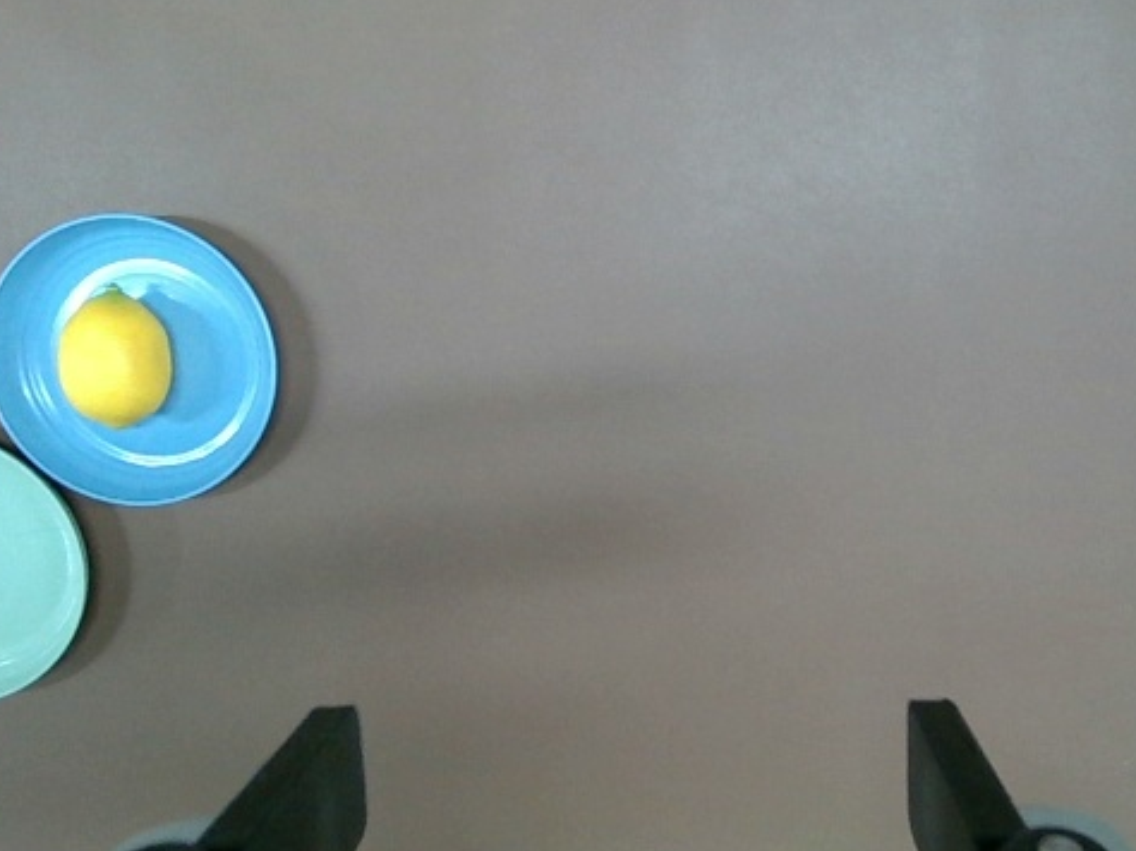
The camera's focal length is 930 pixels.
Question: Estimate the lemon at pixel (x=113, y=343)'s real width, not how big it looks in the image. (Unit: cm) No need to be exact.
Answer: 8

